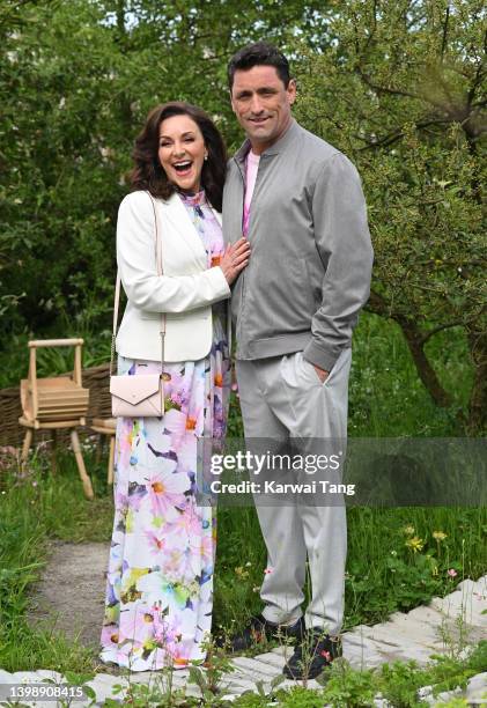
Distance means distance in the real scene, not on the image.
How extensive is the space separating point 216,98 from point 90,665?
4559 millimetres

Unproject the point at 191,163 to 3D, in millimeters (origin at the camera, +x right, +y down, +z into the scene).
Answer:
(-200, -729, 4590)

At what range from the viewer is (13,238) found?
25.3 feet

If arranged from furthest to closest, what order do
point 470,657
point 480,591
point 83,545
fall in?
point 83,545 → point 480,591 → point 470,657

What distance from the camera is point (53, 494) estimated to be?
22.2ft

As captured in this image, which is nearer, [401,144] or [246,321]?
[246,321]

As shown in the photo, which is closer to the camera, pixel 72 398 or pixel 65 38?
pixel 72 398

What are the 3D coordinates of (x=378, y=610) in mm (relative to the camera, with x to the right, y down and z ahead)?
(573, 1084, 5066)

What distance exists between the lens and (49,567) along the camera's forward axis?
5.88 m

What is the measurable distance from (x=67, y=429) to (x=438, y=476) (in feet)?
9.48

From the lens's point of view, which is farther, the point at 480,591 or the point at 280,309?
the point at 480,591

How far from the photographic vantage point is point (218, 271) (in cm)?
447

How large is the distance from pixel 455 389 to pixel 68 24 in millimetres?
3738

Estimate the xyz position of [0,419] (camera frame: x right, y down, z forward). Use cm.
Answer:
(-154, 41, 760)

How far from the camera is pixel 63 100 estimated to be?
8.73 meters

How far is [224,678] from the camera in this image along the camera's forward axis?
4.38 metres

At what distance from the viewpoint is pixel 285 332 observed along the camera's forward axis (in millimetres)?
4402

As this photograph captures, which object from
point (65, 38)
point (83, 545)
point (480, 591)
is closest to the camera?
point (480, 591)

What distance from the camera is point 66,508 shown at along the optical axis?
6652 mm

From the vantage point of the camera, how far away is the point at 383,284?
569 centimetres

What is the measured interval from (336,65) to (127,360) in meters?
2.14

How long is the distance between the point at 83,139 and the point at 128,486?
4638mm

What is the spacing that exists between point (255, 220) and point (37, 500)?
280 cm
